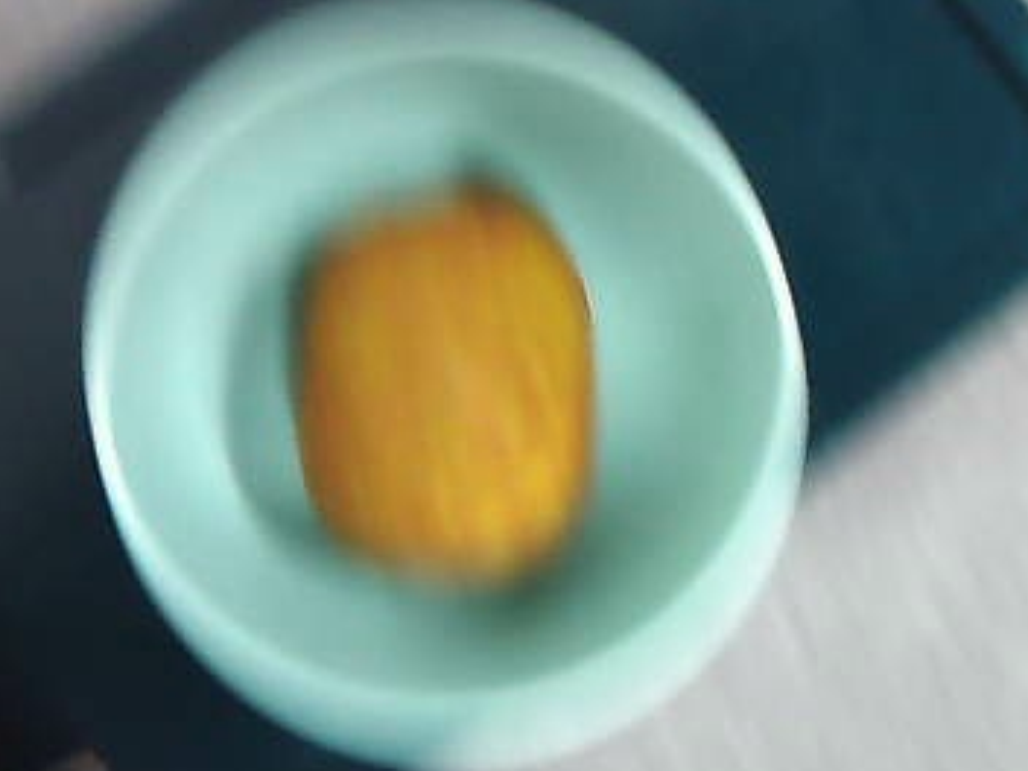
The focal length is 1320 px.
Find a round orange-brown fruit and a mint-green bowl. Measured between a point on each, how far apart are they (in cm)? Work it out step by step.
Round orange-brown fruit: at (445, 334), depth ≈ 24.0 cm
Mint-green bowl: at (398, 91), depth ≈ 24.7 cm
Offset in the image plane ≈ 4.7 cm
Depth offset = 24.7 − 24.0 = 0.7 cm
Straight-line distance = √(offset in the image plane² + depth offset²) = √(4.7² + 0.7²) = 4.8 cm
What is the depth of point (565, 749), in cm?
28.5
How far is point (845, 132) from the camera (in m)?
0.295
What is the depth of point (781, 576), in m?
0.290
